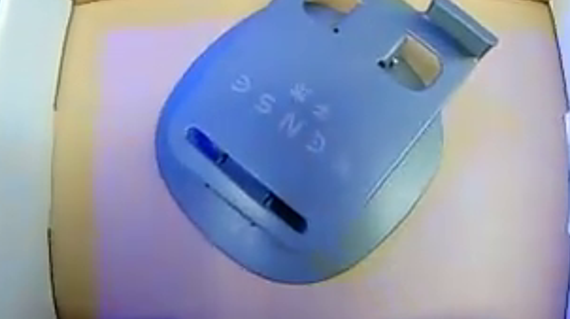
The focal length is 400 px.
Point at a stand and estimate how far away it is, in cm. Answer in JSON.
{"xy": [306, 123], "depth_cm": 9.4}
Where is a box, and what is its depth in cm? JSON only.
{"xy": [14, 170], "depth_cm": 10.0}
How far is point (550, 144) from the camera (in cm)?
12.2
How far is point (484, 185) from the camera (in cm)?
12.1
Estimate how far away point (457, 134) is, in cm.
12.1
